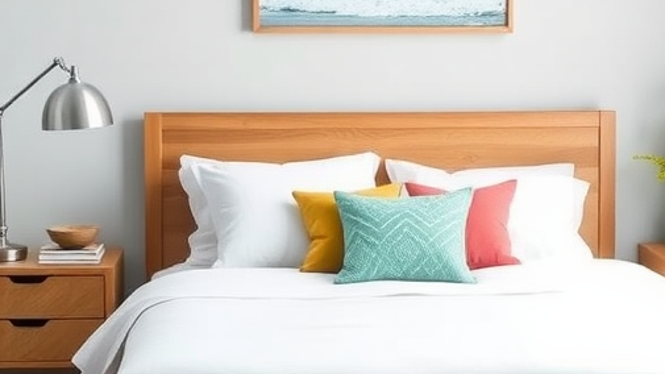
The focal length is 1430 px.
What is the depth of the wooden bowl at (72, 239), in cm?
437.9
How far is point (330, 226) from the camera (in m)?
4.15
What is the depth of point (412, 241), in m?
3.96
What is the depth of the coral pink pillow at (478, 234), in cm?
418.4
